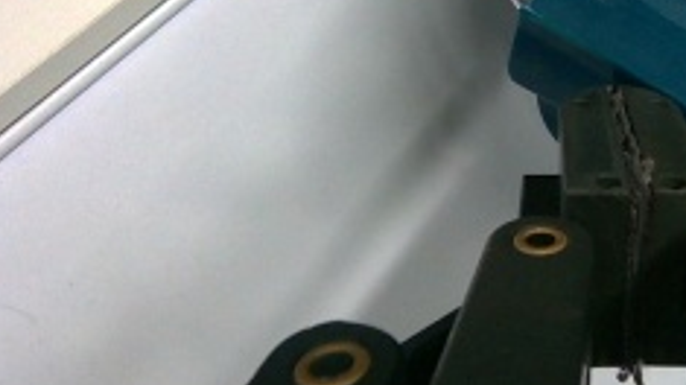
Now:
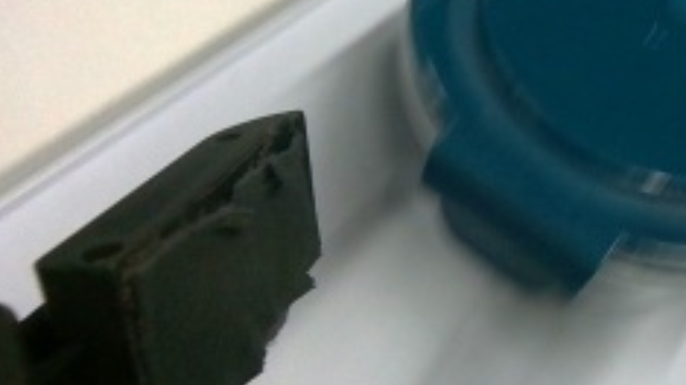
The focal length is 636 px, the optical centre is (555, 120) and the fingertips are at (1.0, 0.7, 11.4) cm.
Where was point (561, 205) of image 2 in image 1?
out of view
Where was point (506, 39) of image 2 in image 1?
out of view
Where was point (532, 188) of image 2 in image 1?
[669, 66]
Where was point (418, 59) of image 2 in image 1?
out of view
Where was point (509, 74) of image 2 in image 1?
out of view
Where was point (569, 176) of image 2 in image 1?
out of view
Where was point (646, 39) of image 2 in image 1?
out of view
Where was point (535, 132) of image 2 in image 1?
out of view
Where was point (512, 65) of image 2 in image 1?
out of view
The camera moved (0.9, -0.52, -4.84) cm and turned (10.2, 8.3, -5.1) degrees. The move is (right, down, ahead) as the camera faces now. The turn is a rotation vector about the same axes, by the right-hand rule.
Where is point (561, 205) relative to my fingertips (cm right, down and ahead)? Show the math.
Match in image 1: out of view, so can't triangulate
Estimated depth: about 15.2 cm
Right of the camera = (x - centre x) * depth / focal length = (561 - 555) * 15.2 / 636 = 0.1 cm
Down from the camera = (y - centre y) * depth / focal length = (205 - 120) * 15.2 / 636 = 2.0 cm
From the fingertips = (right, down, depth) - fingertips = (0.1, 2.0, 15.2) - (1.0, 0.7, 11.4) = (-0.9, 1.3, 3.8) cm
Between the fingers? no
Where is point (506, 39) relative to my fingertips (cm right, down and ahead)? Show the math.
Match in image 1: out of view, so can't triangulate
Estimated depth: about 17.9 cm
Right of the camera = (x - centre x) * depth / focal length = (506 - 555) * 17.9 / 636 = -1.4 cm
Down from the camera = (y - centre y) * depth / focal length = (39 - 120) * 17.9 / 636 = -2.3 cm
From the fingertips = (right, down, depth) - fingertips = (-1.4, -2.3, 17.9) - (1.0, 0.7, 11.4) = (-2.4, -3.0, 6.5) cm
Between the fingers? no
